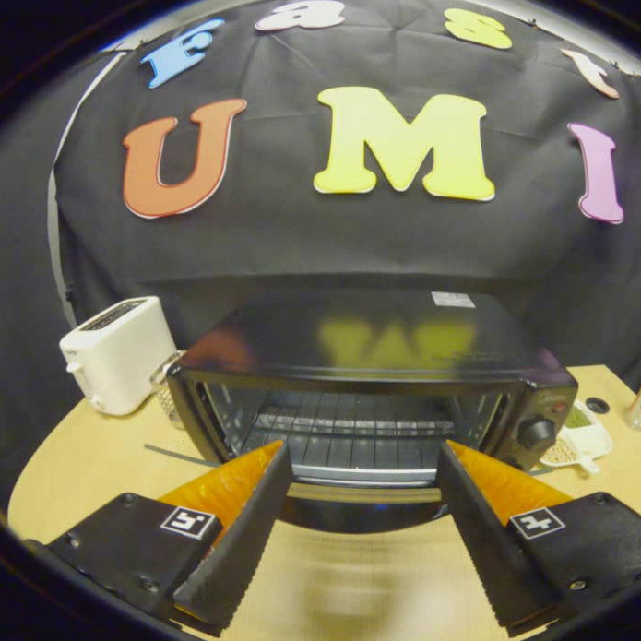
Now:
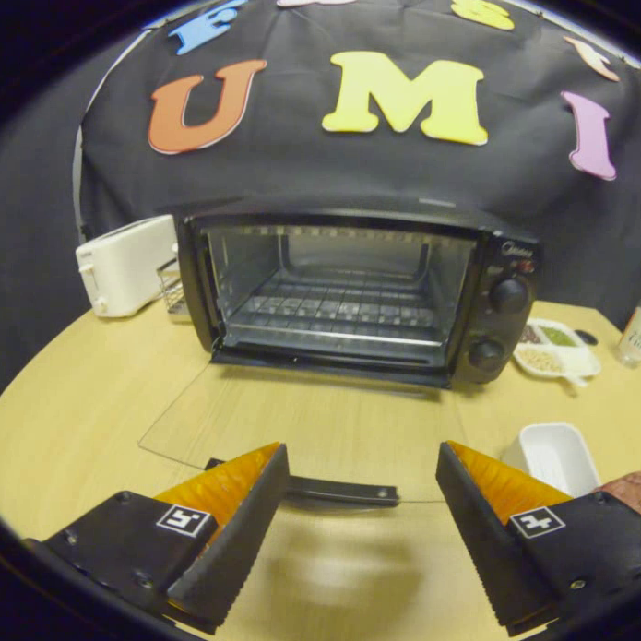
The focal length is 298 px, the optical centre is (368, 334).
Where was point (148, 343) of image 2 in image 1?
[154, 448]
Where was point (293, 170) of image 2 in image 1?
[285, 242]
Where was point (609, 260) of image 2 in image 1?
[615, 309]
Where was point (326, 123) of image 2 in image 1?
[318, 182]
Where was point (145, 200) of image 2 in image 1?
[128, 271]
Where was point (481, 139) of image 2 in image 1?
[488, 194]
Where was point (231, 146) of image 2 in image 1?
[213, 211]
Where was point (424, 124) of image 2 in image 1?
[427, 180]
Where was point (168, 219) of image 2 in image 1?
[154, 304]
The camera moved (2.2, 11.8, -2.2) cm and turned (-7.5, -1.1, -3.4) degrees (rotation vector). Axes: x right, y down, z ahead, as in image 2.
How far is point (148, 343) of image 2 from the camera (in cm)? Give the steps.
Same point in image 1: (154, 448)
Lens distortion: too large to triangulate
Estimated depth ≈ 35.9 cm
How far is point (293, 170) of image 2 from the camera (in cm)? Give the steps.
Same point in image 1: (285, 242)
Lens distortion: too large to triangulate
Estimated depth ≈ 51.0 cm
